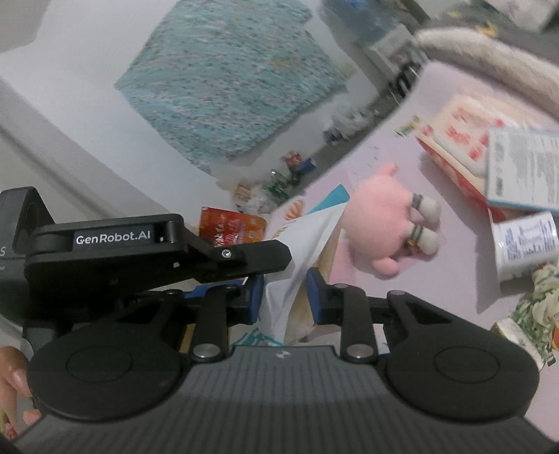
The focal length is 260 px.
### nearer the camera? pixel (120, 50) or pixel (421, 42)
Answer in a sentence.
It looks like pixel (421, 42) is nearer.

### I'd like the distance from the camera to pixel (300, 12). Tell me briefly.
Roughly 1.25m from the viewpoint.

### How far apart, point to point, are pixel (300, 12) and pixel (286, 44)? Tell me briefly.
Just about 0.24m.

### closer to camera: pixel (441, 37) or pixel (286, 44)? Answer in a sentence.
Pixel (441, 37) is closer to the camera.

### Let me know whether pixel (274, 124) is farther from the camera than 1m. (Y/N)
Y

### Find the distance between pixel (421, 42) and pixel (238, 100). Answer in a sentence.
I'd say 1.38m.

